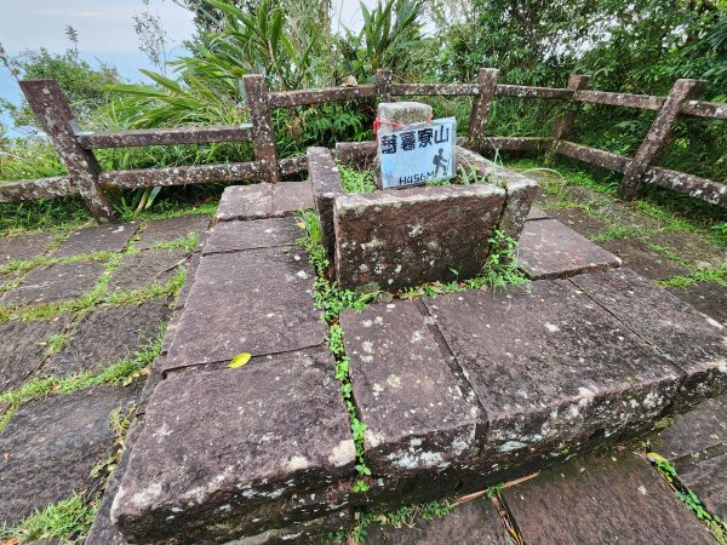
[request] What depth does the camera see the granite paving stone at pixel (553, 369) at, in cm? Return JSON.
[reply] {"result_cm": 108}
[request] What depth does the camera see the surface at (361, 316) at, in cm? Return JSON.
[reply] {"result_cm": 123}
[request] What depth does the camera see the horizontal wooden rail at pixel (166, 136) at, in cm? Return JSON.
[reply] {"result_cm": 232}
[request] What depth does the camera see the surface at (717, 441) at, in cm? Return JSON.
[reply] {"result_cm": 126}
[request] What depth does the camera see the surface at (694, 217) at, in cm? Return JSON.
[reply] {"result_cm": 247}
[request] What depth does the camera see the surface at (179, 196) at, in cm? Return JSON.
[reply] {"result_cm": 278}
[request] Between the granite paving stone at pixel (553, 369) and the horizontal wooden rail at pixel (166, 136), what's the distance, in cm? Return JSON.
[reply] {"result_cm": 234}
[request] The surface at (717, 441) to the surface at (694, 217), how far, in cm? Return JSON.
[reply] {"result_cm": 177}
